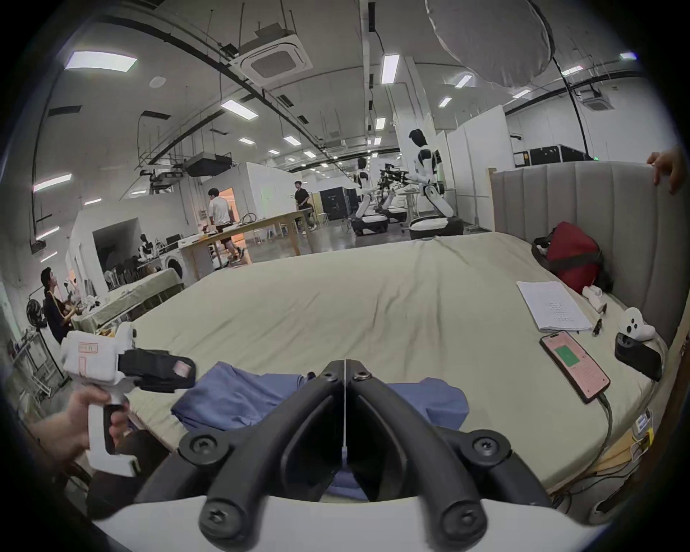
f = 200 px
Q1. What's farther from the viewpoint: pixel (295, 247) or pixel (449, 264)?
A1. pixel (295, 247)

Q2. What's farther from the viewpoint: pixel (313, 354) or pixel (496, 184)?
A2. pixel (496, 184)

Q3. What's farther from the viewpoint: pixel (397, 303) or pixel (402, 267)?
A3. pixel (402, 267)

